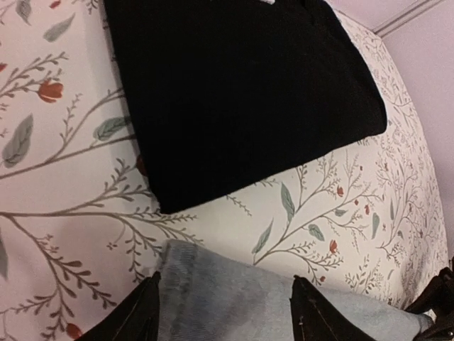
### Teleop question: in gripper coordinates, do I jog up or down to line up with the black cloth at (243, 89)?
up

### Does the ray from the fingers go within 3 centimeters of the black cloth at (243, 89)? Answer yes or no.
no

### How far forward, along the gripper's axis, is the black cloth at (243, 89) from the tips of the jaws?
10.0 centimeters

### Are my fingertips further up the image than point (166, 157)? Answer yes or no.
no

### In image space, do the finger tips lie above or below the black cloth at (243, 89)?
below

